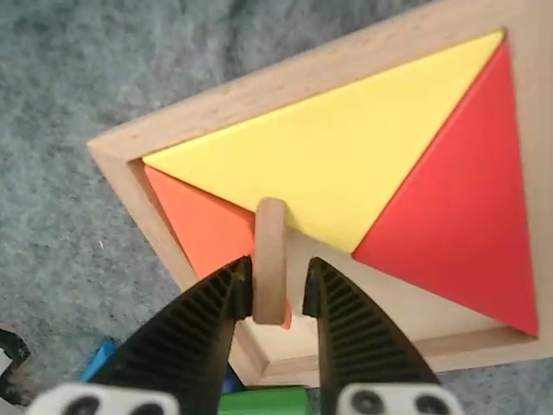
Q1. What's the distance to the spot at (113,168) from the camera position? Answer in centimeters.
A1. 12.5 centimeters

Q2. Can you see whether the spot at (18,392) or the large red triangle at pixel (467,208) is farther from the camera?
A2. the spot at (18,392)

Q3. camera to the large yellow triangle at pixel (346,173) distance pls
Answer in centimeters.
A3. 11.6 centimeters

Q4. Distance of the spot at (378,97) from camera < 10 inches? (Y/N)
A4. Y

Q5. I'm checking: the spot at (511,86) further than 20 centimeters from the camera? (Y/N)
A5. N

